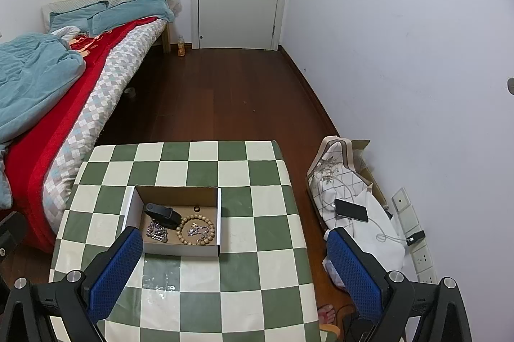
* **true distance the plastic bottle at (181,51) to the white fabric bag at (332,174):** 187.0 cm
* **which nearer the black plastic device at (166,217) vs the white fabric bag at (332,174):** the black plastic device
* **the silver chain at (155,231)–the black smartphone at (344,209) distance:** 65.3 cm
